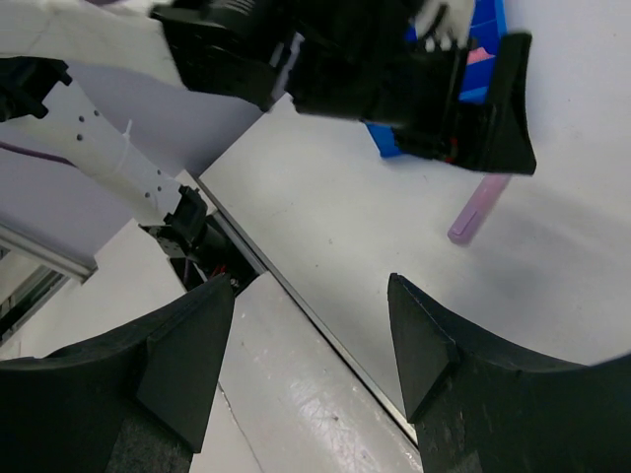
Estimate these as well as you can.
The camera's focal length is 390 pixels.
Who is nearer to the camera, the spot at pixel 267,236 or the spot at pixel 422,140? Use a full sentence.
In the comparison between the spot at pixel 267,236 and the spot at pixel 422,140, the closer to the camera is the spot at pixel 422,140.
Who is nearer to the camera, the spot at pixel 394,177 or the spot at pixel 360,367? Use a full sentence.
In the comparison between the spot at pixel 394,177 and the spot at pixel 360,367, the closer to the camera is the spot at pixel 360,367.
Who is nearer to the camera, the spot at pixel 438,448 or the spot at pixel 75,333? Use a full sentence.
In the comparison between the spot at pixel 438,448 and the spot at pixel 75,333, the closer to the camera is the spot at pixel 438,448.
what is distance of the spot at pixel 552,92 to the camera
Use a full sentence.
The distance between the lens and the spot at pixel 552,92 is 51.3 centimeters.
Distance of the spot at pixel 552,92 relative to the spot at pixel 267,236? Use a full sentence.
Measured in 3D, the distance from the spot at pixel 267,236 to the spot at pixel 552,92 is 45.5 centimeters.
